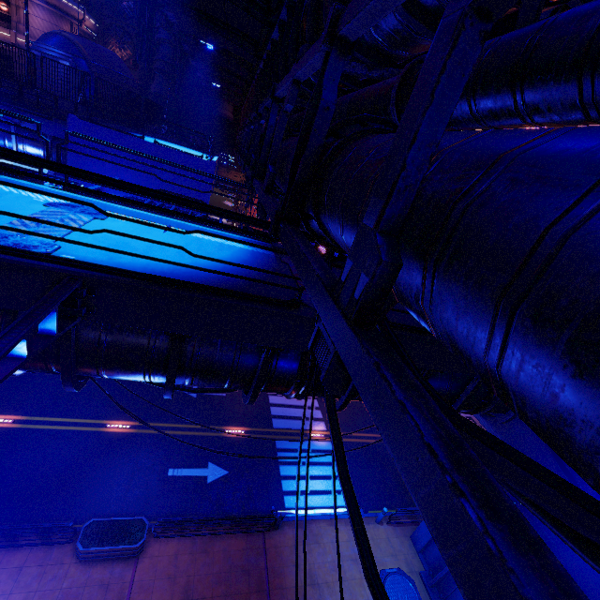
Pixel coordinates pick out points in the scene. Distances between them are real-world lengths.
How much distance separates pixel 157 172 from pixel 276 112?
40.0ft

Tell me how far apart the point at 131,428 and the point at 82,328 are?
14314 mm

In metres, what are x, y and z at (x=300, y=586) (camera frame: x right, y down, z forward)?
(0.02, 11.67, 12.22)

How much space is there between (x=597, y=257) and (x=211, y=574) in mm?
15878

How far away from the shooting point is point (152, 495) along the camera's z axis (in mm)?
13625

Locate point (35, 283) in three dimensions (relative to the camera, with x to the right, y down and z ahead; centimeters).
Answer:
(-337, -21, 382)

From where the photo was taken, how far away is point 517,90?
2207 millimetres

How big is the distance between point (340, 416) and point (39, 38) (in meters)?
34.6

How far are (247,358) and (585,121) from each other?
16.6 ft

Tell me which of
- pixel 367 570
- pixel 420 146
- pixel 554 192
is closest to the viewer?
pixel 554 192

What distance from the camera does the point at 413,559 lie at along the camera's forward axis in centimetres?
1453

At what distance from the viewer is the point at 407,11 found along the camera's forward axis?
3.07 metres

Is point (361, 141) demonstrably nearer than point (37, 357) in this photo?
Yes

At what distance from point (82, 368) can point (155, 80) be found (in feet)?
143

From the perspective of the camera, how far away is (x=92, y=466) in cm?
1391

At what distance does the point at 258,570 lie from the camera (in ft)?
40.2

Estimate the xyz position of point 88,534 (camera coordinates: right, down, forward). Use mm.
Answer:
(-7768, 8629, 11023)

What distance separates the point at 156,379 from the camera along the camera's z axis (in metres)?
5.35

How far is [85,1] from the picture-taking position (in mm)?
34156

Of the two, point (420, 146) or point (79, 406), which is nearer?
point (420, 146)

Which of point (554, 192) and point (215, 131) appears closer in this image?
point (554, 192)

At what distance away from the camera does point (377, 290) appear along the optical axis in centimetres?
164

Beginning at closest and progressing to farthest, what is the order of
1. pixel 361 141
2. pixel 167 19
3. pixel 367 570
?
pixel 367 570 → pixel 361 141 → pixel 167 19
